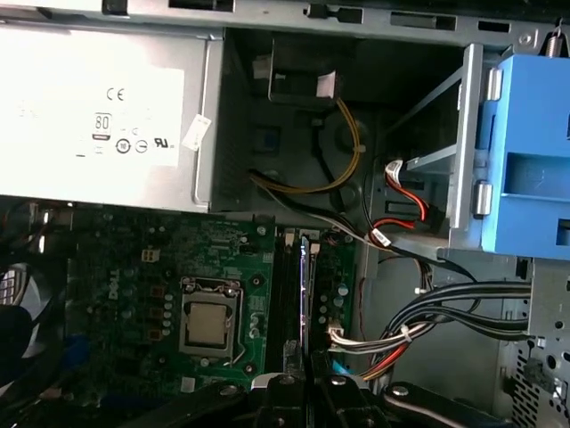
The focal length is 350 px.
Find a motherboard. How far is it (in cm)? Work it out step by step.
Location: (171, 289)
Edges: (74, 300), (267, 316)
Apparent size = √((267 − 74)² + (316 − 300)²) = 194 px
True size ≈ 16.8 cm
Depth = focal length × true size / apparent size = 350 × 16.8 / 194 = 30.3 cm
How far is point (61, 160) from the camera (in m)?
0.16
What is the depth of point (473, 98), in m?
0.15
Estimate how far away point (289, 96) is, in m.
0.16
